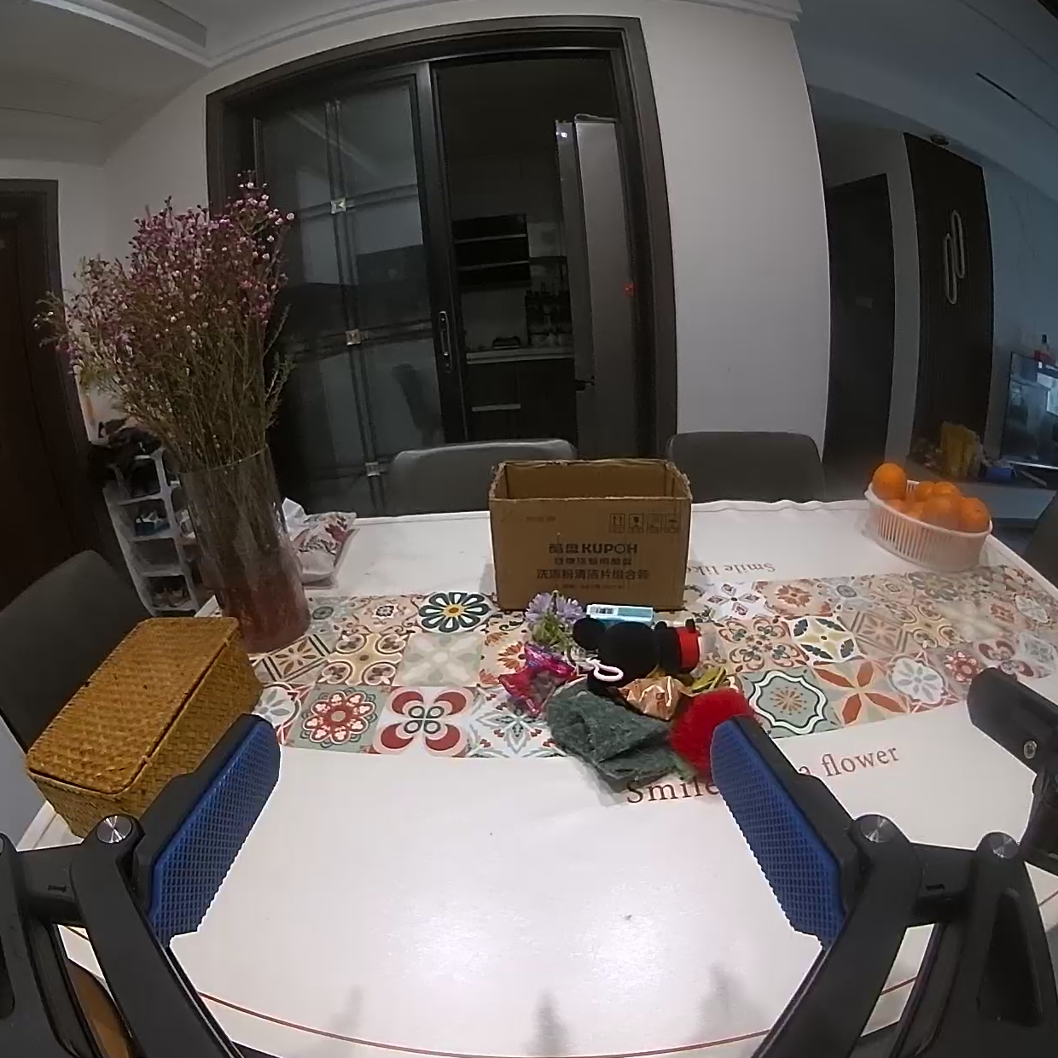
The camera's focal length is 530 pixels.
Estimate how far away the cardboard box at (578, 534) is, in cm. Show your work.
Physical size ~ 22.9 cm
Endpoints: (491, 535), (689, 534)
Size in the image = sqrt((689 - 491)**2 + (535 - 534)**2) = 198 px
Distance = focal length * physical size / size in the image = 530 * 22.9 / 198 = 61.3 cm
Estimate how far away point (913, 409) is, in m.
2.17
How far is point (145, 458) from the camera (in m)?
1.59
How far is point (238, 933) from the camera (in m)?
0.29
